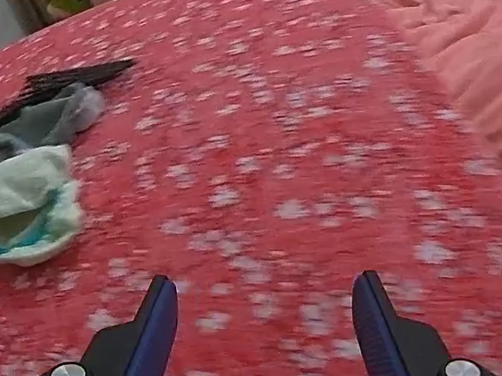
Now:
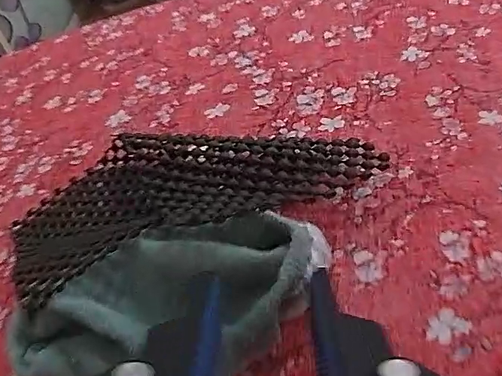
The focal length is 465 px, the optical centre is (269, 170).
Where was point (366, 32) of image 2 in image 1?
[159, 15]
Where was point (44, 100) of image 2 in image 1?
out of view
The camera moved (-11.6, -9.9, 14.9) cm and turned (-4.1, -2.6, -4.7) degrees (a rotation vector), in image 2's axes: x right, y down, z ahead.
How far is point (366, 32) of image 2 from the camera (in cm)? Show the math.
In image 1: (159, 15)
Lens distortion: too large to triangulate
Depth: about 22.7 cm
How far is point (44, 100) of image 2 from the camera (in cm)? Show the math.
In image 1: out of view, so can't triangulate
Depth: about 25.6 cm
